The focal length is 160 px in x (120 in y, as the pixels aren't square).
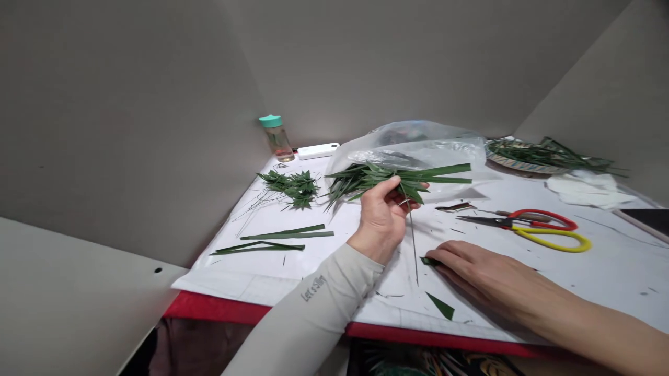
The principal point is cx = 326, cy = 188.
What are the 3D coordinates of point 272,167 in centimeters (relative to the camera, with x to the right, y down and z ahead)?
(-17.6, -9.0, 53.9)

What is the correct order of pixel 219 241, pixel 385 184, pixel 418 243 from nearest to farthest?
pixel 385 184 < pixel 418 243 < pixel 219 241

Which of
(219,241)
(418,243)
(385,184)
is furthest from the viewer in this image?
(219,241)

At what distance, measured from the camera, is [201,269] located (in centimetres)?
26.2

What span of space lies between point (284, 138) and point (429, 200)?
1.520ft

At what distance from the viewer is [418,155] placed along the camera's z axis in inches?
12.56

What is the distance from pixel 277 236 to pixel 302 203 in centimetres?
9.9

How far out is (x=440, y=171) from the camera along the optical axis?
20.9 centimetres

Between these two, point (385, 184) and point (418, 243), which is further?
point (418, 243)

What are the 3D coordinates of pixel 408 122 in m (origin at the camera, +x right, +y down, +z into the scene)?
(0.215, -0.226, 0.433)

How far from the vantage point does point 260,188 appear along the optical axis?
1.398ft

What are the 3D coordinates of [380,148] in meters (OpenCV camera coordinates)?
(0.112, -0.107, 0.342)

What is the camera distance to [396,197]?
25.0 centimetres

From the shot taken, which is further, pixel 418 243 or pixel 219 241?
pixel 219 241

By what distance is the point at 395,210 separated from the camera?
0.241 meters

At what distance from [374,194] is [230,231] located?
0.296 m

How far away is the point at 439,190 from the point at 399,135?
0.651 feet

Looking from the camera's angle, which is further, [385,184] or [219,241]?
[219,241]

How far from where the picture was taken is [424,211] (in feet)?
1.069

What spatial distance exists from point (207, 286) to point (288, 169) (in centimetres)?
39.0

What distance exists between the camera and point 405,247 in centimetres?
26.9

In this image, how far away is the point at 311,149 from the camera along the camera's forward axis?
567mm

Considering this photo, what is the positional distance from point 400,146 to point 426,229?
230 mm
